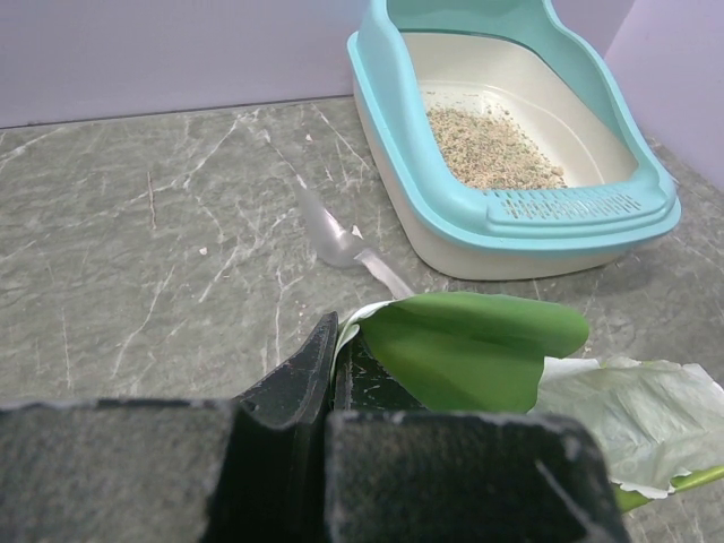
Q: By what amount is the litter seen at (492, 153) deeper than pixel (339, 391)? A rough figure will do.
A: ~548 millimetres
Q: Tell me if pixel (111, 253) is nearer to the camera than 200 millimetres. (Y/N)
A: N
Q: Distance from pixel (339, 391) to the litter seen at (492, 153)? A rough figure will do.
A: ~614 millimetres
Q: Distance of pixel (83, 40) from the lens? A rough figure will do.
A: ~560 millimetres
Q: Based on this photo, what's the distance between pixel (317, 45) and pixel (42, 117)? A rough figure will do.
A: ~404 millimetres
